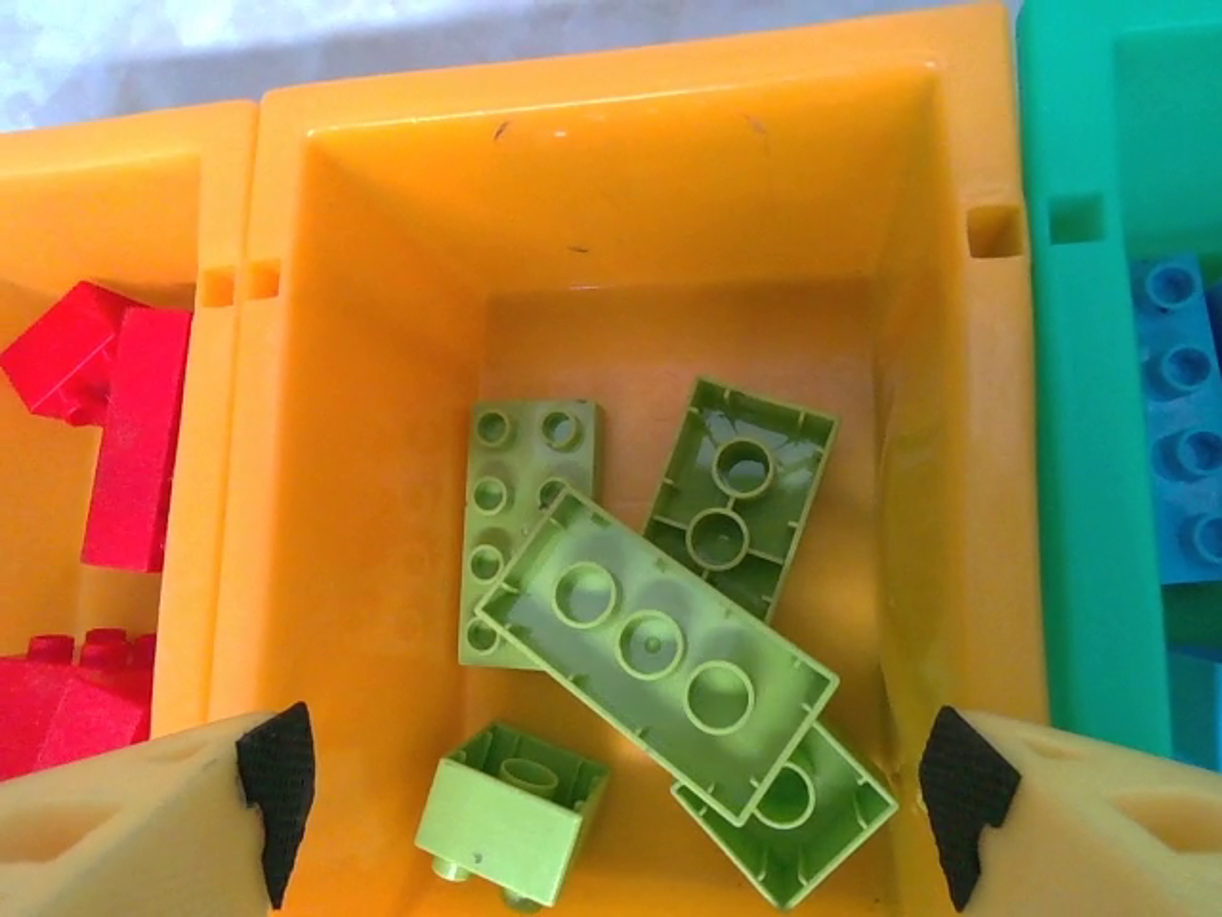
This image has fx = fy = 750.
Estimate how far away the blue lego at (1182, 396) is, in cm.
14.1
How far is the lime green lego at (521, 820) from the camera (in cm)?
15.1
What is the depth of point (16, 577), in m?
0.20
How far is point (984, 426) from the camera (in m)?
0.10
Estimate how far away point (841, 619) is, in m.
0.17
